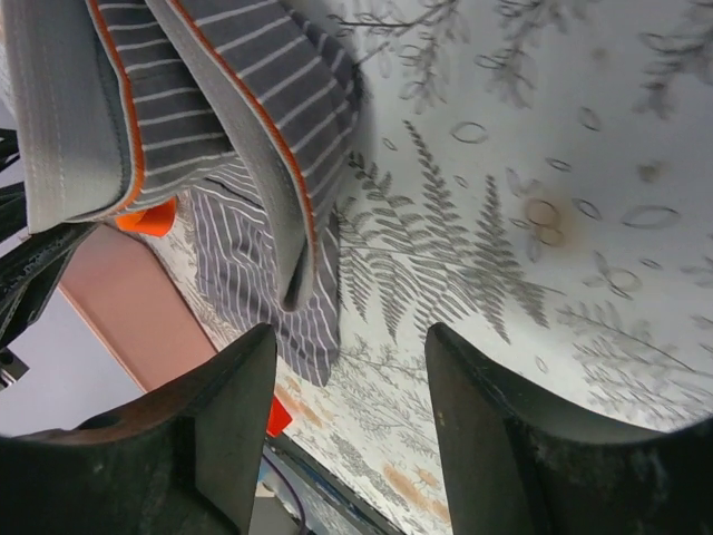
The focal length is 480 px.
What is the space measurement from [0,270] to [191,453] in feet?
0.40

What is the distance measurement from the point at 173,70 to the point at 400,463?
10.63 inches

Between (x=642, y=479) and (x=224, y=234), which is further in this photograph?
(x=224, y=234)

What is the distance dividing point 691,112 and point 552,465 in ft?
0.23

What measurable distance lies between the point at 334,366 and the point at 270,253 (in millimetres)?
84

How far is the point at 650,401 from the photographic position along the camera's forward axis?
130 mm

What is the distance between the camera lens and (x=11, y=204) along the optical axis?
0.16 m

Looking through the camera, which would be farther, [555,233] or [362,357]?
[362,357]

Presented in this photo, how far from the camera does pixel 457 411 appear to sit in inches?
4.09

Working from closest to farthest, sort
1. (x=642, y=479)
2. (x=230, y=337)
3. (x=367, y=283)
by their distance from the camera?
(x=642, y=479)
(x=367, y=283)
(x=230, y=337)

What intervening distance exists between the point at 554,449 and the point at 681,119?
0.07 metres

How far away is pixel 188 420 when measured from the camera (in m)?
0.07

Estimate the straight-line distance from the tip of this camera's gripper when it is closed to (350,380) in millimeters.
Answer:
147

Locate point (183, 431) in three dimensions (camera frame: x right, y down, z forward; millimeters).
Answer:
(-26, 24, 71)

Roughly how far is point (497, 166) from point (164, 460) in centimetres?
9.8

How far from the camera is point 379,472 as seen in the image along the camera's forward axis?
0.36m

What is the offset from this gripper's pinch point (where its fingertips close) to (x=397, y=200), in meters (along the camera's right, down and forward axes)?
(0.015, -0.042, 0.007)

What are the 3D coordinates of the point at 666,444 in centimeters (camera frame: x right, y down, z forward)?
(2.6, 1.5, 3.9)

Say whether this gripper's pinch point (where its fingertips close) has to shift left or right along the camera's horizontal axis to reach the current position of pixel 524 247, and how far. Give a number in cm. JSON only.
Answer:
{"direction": "right", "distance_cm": 4.7}

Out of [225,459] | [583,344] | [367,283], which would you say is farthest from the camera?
[367,283]

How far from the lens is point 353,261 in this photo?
20.0cm

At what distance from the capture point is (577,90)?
3.78 inches

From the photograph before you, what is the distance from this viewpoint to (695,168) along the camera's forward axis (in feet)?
0.29

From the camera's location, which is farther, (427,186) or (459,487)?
(427,186)

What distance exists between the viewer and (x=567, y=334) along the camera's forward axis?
13.7cm

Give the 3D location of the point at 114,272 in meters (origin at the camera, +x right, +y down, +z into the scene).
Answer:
(-0.229, 0.005, 0.451)

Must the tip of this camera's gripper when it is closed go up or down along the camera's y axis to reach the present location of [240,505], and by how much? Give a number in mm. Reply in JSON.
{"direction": "down", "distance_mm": 31}
